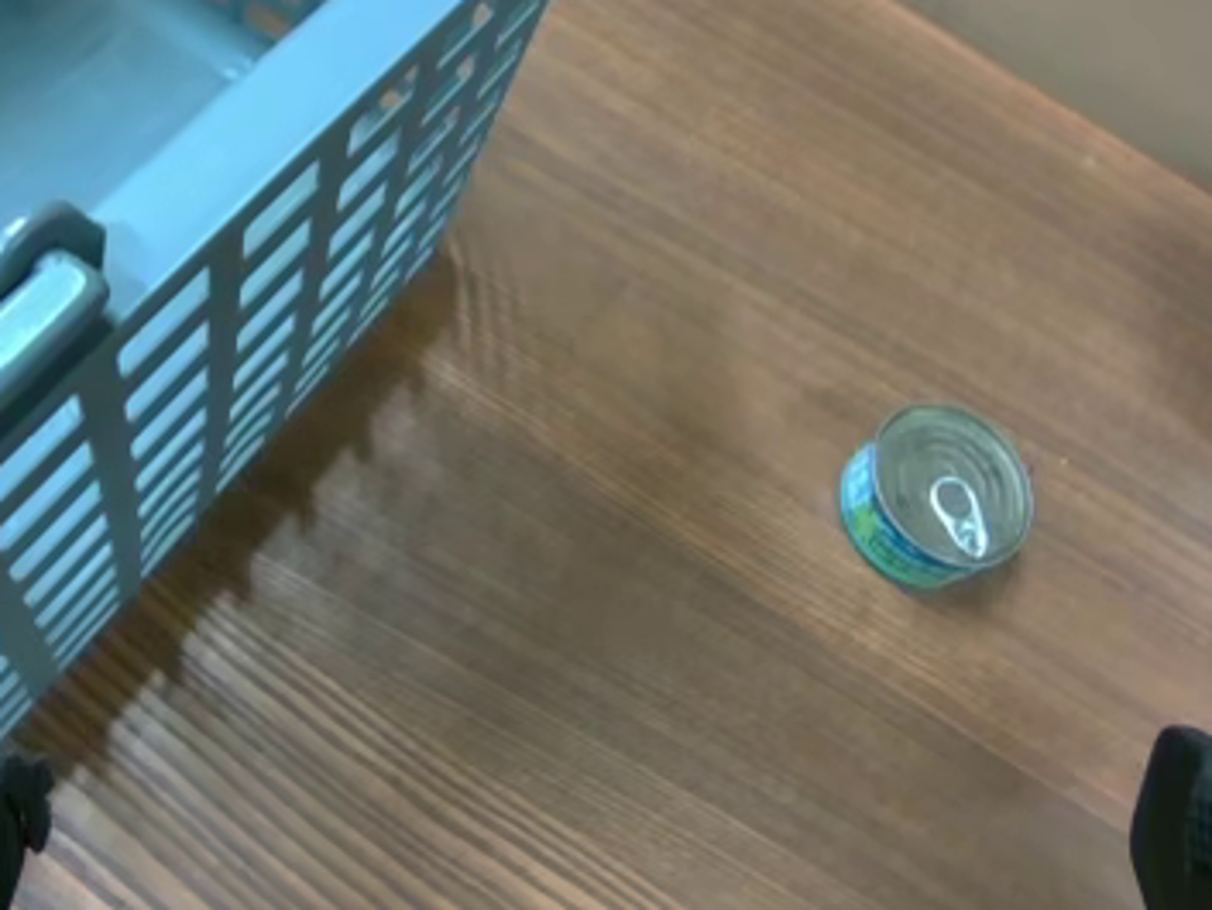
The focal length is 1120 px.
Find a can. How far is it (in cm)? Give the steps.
Position in the image: (935, 482)
Opposite edges: (872, 564), (1001, 435)
Size in the image = √((1001 - 872)² + (564 - 435)²) = 182 px
Real size ≈ 8.2 cm
Depth = focal length × real size / size in the image = 1120 × 8.2 / 182 = 50.5 cm
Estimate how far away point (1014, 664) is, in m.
0.476
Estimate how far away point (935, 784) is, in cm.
44.3
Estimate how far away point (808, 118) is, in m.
0.595
